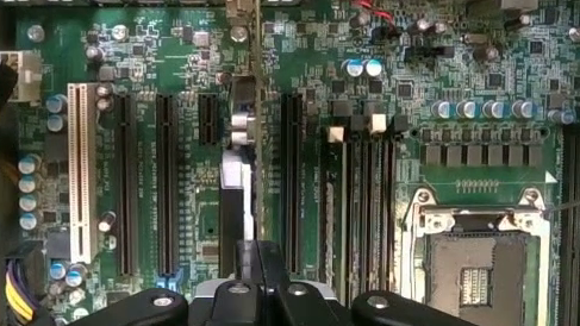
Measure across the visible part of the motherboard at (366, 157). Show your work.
Actual span: about 26.9 cm
Edge pixels: (23, 157), (561, 157)
Apparent span = 561 - 23 = 538 px
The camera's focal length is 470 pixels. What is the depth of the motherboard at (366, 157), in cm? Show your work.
Distance = focal length * actual span / apparent span = 470 * 26.9 / 538 = 23.5 cm
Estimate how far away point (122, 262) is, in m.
0.231
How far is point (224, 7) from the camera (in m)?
0.231
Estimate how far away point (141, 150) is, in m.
0.233
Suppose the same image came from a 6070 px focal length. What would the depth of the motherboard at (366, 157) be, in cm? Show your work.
Distance = focal length * actual span / apparent span = 6070 * 26.9 / 538 = 303.5 cm
